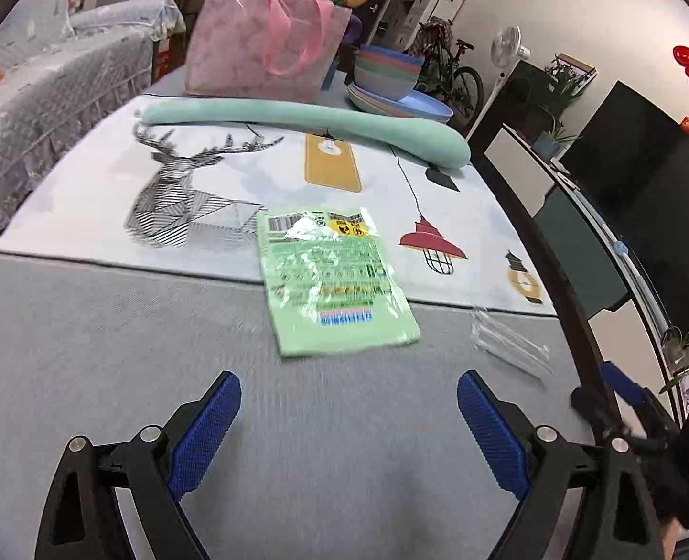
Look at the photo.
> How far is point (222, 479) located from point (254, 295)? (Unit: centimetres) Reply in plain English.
Point (222, 479) and point (254, 295) sit about 11.0 cm from each other.
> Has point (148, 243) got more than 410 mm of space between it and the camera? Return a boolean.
False
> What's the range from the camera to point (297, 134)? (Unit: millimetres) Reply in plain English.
Point (297, 134) appears at a camera distance of 324 mm.
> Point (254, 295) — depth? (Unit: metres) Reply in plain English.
Looking through the camera, point (254, 295) is about 0.178 m away.
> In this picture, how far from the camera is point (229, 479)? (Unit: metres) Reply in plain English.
The distance from the camera to point (229, 479) is 0.109 m.
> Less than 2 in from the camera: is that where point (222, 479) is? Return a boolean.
False
